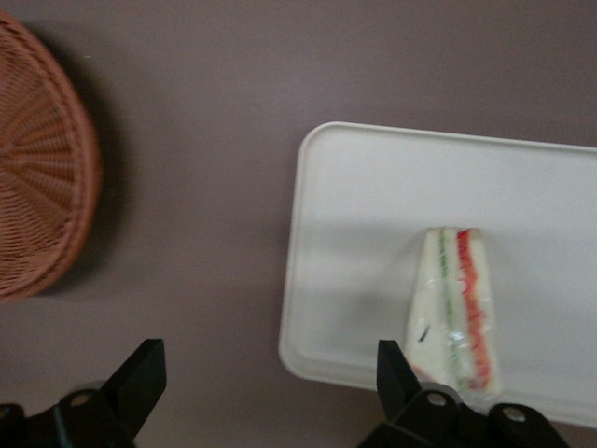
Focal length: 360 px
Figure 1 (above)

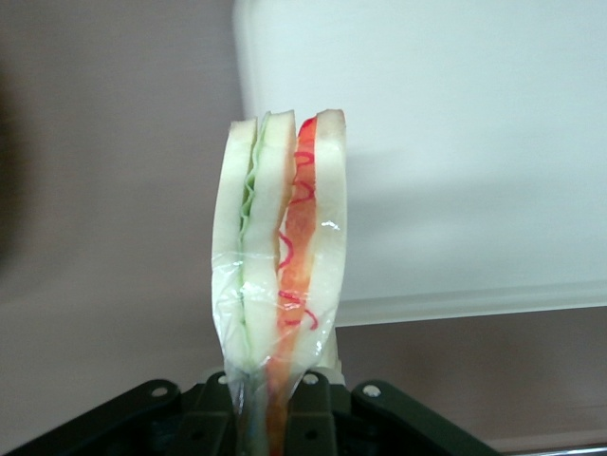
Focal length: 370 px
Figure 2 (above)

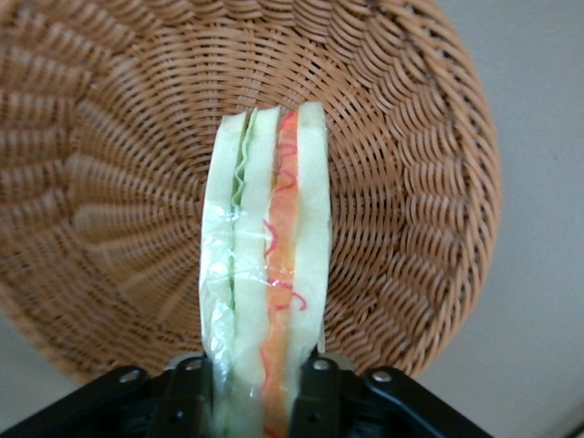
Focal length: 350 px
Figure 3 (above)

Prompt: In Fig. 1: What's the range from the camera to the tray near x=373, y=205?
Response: The depth is 348 millimeters.

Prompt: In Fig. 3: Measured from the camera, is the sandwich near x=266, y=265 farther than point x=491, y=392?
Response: nope

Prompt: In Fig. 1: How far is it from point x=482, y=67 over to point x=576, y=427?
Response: approx 363 millimeters

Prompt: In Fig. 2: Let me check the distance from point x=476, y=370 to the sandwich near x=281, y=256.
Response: Roughly 289 millimeters in a straight line.

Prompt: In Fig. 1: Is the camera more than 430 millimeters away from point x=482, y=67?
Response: nope

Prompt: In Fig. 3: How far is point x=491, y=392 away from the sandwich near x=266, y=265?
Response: About 256 millimeters.

